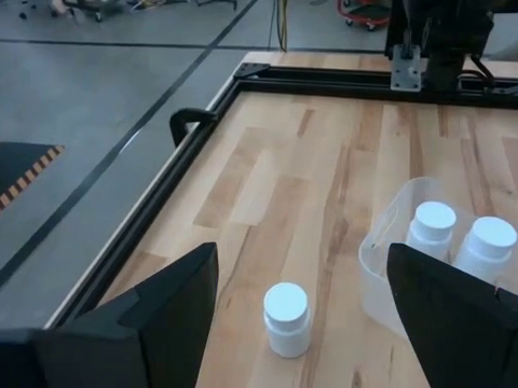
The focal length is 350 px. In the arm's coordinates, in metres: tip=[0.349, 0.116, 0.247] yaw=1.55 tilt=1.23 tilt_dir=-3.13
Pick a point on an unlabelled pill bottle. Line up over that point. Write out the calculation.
Unlabelled pill bottle: at (428, 235)
Where the gripper would land: below the picture
Gap right in the picture ≈ 0.126 m
Gap up in the picture ≈ 0.166 m
Picture right, in the arm's axes = (cos(yaw), sin(yaw)) = (cos(1.55), sin(1.55)) = (0.021, 1.000)
Picture up, in the arm's axes = (-sin(yaw), cos(yaw)) = (-1.000, 0.021)
Move = gap right · picture right + gap up · picture up = 0.126 · (0.021, 1.000) + 0.166 · (-1.000, 0.021) = (-0.163, 0.129) m
Target = tip + move = (0.349, 0.116) + (-0.163, 0.129) = (0.186, 0.245) m
Length of the move = √((-0.163)² + 0.129²) = 0.208 m
Lined up to begin with (within 0.02 m)? 0.208 ≥ 0.02, so no
